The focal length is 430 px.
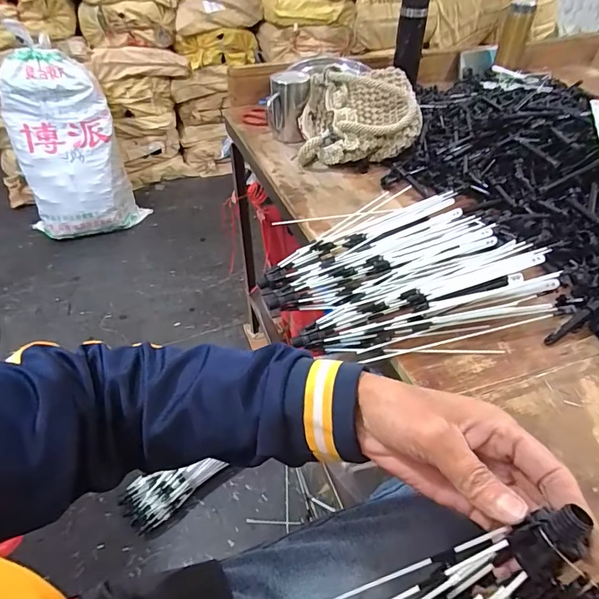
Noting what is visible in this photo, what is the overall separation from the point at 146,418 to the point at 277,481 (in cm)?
85.5

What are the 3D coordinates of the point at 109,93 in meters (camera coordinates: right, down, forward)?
(-0.813, -0.882, 1.863)

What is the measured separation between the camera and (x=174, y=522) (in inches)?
41.02

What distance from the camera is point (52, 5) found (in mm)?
1613

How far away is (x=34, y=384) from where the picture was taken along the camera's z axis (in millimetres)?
300

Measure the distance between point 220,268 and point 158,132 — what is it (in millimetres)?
813

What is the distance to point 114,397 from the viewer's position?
1.089 feet

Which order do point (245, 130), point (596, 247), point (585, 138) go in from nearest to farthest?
point (596, 247), point (585, 138), point (245, 130)

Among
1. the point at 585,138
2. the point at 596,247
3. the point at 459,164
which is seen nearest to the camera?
the point at 596,247

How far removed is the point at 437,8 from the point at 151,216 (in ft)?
4.95

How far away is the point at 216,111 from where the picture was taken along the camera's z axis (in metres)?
2.08

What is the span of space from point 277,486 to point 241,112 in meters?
0.91

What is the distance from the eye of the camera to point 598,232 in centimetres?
55.7

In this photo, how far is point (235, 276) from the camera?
5.452ft

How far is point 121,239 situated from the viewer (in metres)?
1.85

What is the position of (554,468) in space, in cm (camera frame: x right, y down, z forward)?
(13.9, 9.2, 23.6)

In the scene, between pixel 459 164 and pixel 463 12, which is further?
pixel 463 12

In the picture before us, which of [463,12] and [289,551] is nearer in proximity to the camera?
[289,551]

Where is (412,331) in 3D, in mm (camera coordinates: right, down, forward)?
(125, 36, 479)

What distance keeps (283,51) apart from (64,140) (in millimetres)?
956

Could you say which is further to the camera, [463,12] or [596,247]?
[463,12]

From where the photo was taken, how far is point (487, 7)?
6.088ft

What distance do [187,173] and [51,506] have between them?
2.10m
